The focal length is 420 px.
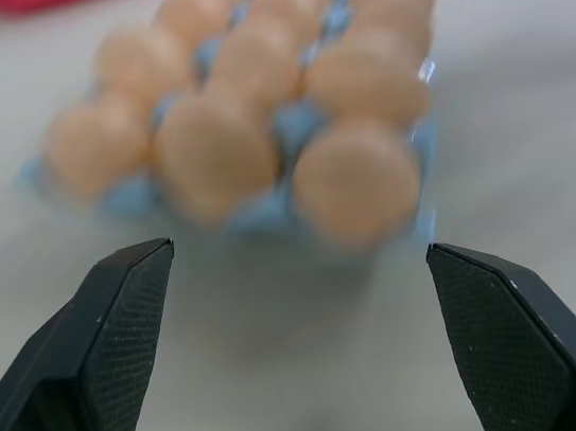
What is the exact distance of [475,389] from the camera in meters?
0.080

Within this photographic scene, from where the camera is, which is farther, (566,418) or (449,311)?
(449,311)

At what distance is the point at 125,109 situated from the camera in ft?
0.460

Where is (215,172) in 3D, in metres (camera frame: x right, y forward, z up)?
(-0.023, 0.130, 0.013)

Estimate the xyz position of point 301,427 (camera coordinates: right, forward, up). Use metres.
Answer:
(0.004, 0.106, -0.055)

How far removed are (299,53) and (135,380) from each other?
126 mm

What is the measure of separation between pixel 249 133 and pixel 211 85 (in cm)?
3.1

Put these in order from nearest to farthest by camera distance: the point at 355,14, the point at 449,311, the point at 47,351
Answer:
the point at 47,351, the point at 449,311, the point at 355,14

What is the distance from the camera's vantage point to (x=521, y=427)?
2.61 inches

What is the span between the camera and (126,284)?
7.0 centimetres

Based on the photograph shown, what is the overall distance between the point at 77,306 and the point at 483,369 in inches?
2.84

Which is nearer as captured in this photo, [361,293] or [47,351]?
[47,351]

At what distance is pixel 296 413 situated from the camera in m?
0.110

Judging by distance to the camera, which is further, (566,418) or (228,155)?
(228,155)

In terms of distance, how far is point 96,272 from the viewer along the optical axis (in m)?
0.071

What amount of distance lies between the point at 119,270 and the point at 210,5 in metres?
0.158

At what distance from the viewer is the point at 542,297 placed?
0.069m

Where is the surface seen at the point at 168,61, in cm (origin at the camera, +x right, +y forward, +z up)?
(-4.6, 16.1, 5.9)

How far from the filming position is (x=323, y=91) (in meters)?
0.127

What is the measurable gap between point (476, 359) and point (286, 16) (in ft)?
0.488

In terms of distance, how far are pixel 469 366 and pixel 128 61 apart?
15.1cm

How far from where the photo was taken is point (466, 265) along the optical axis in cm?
8.3

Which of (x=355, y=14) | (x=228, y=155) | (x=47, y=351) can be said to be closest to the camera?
(x=47, y=351)
